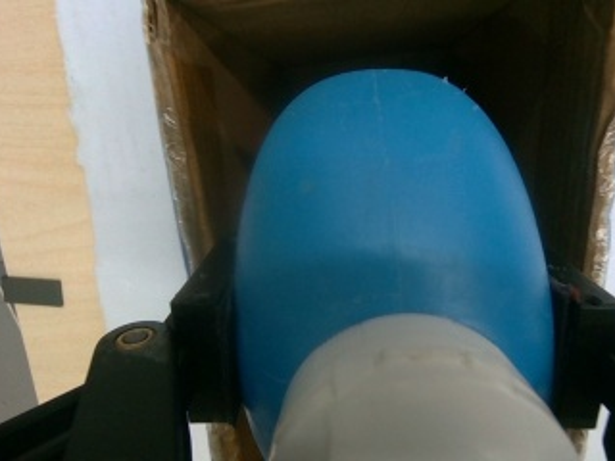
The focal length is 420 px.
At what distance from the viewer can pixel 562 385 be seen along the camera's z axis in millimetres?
76

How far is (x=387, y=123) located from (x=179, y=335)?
0.176 ft

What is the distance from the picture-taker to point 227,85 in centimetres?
13.3

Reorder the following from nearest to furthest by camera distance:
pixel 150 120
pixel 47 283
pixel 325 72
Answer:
1. pixel 325 72
2. pixel 150 120
3. pixel 47 283

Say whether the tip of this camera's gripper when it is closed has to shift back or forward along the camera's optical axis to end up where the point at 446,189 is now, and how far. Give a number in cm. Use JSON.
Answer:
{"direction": "back", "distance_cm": 4.0}

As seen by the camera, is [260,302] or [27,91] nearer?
[260,302]

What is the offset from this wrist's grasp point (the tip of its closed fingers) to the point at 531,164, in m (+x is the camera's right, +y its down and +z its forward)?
(0.047, -0.026, 0.003)

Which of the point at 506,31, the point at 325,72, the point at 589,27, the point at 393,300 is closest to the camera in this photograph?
the point at 393,300

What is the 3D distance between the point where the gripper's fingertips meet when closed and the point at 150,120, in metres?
0.214

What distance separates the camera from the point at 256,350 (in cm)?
7.5

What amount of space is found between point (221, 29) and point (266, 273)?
8.8 centimetres

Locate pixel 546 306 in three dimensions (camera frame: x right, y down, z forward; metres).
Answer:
(0.044, 0.014, 0.074)

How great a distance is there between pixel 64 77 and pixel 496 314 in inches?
12.31

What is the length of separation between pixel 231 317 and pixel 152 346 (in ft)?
0.052

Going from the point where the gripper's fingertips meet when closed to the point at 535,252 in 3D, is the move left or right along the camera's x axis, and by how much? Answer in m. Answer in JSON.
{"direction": "right", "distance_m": 0.025}

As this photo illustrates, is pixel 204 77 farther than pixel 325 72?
No

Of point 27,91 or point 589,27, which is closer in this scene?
point 589,27

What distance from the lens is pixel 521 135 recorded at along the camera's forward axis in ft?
0.430

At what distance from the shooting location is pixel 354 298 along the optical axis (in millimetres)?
68

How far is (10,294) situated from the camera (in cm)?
33.3

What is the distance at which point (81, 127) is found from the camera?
10.99 inches

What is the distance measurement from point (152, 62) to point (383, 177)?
0.061m

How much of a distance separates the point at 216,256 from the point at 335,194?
3.4 centimetres

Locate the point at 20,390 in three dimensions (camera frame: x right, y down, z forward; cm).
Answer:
(-80.1, 44.9, 120.1)

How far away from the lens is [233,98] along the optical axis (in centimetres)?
13.8

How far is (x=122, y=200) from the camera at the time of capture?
28.9 centimetres

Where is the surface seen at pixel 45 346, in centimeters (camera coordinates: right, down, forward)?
(-20.9, 9.3, 34.3)
